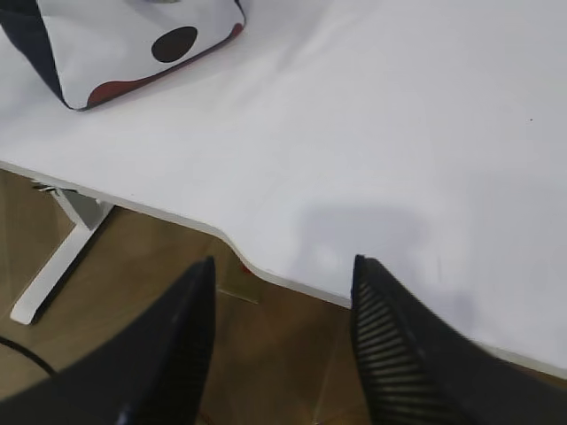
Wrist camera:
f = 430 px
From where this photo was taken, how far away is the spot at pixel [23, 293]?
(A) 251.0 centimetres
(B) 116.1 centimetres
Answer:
(B) 116.1 centimetres
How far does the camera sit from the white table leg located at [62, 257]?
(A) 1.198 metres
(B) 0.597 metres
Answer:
(A) 1.198 metres
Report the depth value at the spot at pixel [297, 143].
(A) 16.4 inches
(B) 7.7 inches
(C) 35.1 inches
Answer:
(A) 16.4 inches
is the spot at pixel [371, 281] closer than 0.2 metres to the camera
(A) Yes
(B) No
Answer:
(A) Yes
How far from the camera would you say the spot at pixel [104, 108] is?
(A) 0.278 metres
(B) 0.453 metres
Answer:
(B) 0.453 metres
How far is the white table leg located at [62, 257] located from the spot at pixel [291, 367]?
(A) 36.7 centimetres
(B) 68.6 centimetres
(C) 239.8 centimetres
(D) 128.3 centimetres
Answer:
(B) 68.6 centimetres
